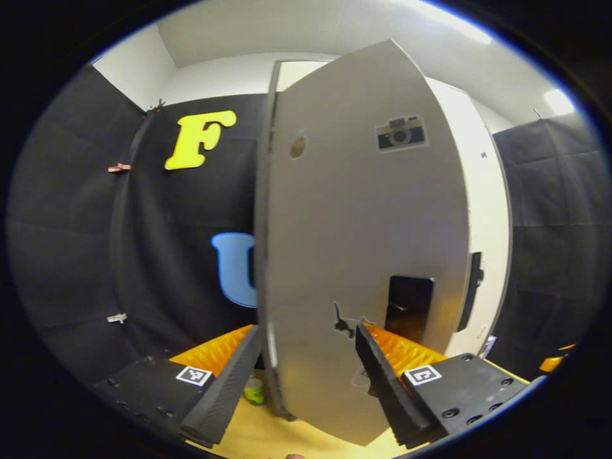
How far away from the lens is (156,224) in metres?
0.619

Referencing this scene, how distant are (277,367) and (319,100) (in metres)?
0.514

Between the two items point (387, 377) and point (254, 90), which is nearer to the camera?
point (387, 377)

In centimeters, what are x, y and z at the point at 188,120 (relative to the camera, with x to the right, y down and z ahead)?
(-52.1, -54.7, 66.7)

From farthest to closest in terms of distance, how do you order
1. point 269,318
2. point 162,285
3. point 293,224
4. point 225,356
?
1. point 162,285
2. point 269,318
3. point 293,224
4. point 225,356

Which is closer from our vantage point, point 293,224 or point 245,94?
point 293,224

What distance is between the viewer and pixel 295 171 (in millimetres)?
270

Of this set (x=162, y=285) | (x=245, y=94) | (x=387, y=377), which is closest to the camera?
(x=387, y=377)

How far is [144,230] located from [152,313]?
1.243 ft

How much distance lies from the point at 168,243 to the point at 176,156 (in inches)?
15.50

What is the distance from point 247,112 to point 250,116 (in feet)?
0.101

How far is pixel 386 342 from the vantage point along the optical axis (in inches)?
4.26

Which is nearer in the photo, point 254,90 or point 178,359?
point 178,359

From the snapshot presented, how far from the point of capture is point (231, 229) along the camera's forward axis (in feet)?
2.177

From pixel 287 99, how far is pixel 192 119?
66.8 centimetres

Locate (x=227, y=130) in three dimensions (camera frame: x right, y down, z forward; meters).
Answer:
(-0.319, -0.456, 0.691)

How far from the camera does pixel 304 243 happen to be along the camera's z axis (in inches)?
10.09

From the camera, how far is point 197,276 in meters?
0.631

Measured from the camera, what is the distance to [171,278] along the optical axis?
0.612 meters

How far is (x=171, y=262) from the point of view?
61.9 cm

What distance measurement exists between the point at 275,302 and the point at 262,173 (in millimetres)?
232

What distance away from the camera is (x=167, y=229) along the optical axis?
625 millimetres

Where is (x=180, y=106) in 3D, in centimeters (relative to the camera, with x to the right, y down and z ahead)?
(-60.6, -67.2, 66.3)
